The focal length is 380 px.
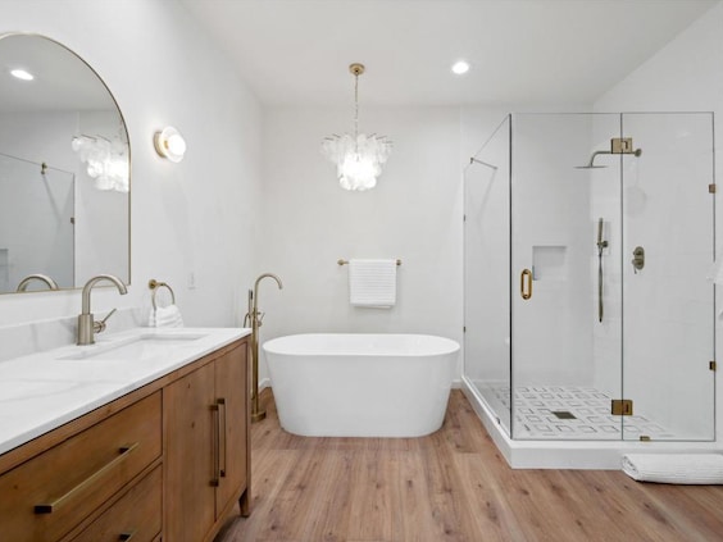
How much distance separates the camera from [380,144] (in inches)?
102

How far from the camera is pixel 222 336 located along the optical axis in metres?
1.52

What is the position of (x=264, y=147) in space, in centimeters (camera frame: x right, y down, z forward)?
(-89, -114, 354)

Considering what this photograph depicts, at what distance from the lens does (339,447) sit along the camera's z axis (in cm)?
235

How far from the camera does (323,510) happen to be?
173 centimetres

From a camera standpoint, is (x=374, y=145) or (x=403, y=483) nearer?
(x=403, y=483)

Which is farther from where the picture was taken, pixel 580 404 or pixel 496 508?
pixel 580 404

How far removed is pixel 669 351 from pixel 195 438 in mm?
2605

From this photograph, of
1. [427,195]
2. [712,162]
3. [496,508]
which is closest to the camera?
[496,508]

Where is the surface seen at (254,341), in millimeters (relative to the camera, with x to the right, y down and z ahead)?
(-793, 527, 2859)

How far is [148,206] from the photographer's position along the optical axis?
1.87m

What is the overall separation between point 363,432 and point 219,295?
133 centimetres

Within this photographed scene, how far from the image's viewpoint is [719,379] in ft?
6.87

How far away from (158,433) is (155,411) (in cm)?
6

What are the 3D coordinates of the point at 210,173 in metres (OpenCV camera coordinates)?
(-0.97, -0.63, 2.50)

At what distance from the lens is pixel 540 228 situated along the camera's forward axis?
2286mm

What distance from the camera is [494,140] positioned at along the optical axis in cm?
269

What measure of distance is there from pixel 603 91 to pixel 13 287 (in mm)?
4032

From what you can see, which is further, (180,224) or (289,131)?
(289,131)

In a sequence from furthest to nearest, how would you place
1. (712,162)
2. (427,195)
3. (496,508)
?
(427,195) → (712,162) → (496,508)

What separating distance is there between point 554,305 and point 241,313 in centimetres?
225

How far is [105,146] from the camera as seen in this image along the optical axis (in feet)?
5.25

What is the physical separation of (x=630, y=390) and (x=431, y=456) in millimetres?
1260
